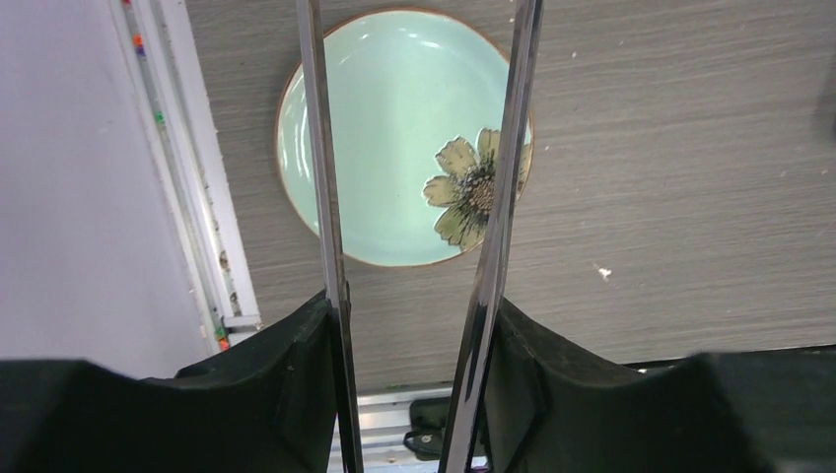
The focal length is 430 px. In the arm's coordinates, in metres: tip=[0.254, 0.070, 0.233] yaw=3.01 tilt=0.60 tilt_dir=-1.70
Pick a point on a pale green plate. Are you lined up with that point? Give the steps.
Pale green plate: pixel (416, 68)
Going straight down, the gripper lands at: (414, 192)
Gap right in the picture ~ 0.001 m
Gap up in the picture ~ 0.096 m
Picture right, in the arm's axes = (cos(yaw), sin(yaw)) = (cos(3.01), sin(3.01)) = (-0.991, 0.131)
Picture up, in the arm's axes = (-sin(yaw), cos(yaw)) = (-0.131, -0.991)
Move = gap right * picture right + gap up * picture up = 0.001 * (-0.991, 0.131) + 0.096 * (-0.131, -0.991) = (-0.014, -0.095) m
New position = tip + move = (0.254, 0.070) + (-0.014, -0.095) = (0.240, -0.025) m
Length of the move = sqrt((-0.014)**2 + (-0.095)**2) = 0.096 m
Lined up (within 0.02 m)? 0.096 >= 0.02, so no
